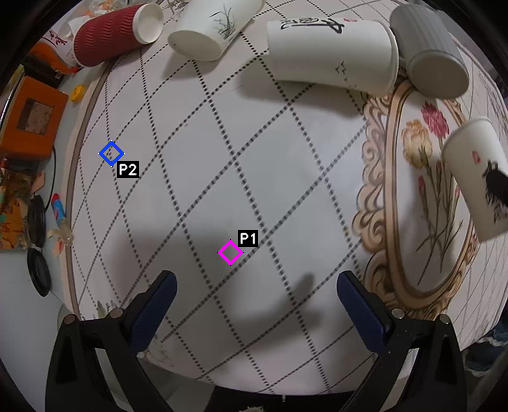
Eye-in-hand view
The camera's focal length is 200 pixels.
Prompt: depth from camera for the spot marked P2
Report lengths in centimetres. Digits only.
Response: 15

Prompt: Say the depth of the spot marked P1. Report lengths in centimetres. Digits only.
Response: 15

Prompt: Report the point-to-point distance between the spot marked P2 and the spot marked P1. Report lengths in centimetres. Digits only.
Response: 16

